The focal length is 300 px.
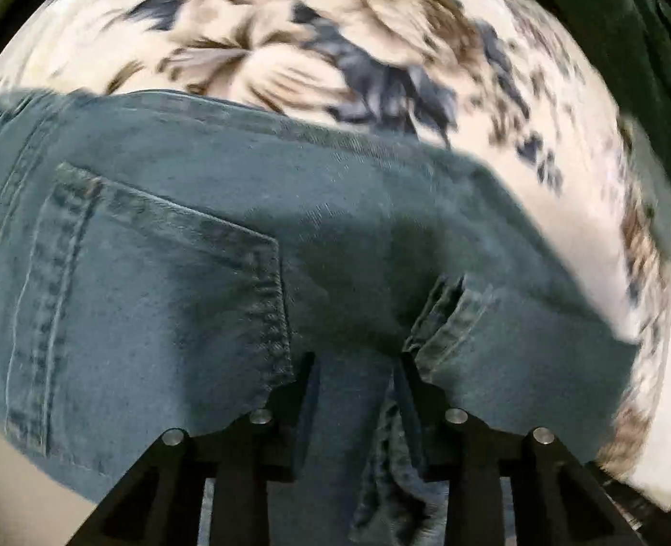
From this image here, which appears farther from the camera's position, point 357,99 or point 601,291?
point 601,291

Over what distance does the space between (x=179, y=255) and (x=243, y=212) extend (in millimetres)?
36

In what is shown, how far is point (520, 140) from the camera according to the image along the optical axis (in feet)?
0.62

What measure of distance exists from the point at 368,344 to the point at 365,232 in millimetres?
55

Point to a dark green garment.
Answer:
(665, 77)

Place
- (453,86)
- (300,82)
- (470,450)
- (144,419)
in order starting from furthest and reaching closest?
(453,86) → (300,82) → (144,419) → (470,450)

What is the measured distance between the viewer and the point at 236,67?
0.13 meters

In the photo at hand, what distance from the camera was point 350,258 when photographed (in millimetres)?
144

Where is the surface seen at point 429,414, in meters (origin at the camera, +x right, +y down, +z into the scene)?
(0.028, 0.044, 0.081)

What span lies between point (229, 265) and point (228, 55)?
124 millimetres

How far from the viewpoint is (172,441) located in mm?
65

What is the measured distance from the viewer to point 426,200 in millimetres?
156

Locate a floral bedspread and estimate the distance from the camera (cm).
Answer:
(304, 53), 14.4 cm

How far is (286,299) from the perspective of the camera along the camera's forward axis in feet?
0.44

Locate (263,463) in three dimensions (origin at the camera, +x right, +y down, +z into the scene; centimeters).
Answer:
(-1.9, 4.9, 6.4)

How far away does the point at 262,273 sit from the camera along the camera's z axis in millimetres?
133

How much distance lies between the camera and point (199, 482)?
0.205 feet

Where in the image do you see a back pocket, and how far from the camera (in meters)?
(151, 303), 0.117 meters

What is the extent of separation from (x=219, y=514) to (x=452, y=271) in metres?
0.15

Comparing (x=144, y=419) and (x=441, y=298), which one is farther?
(x=441, y=298)
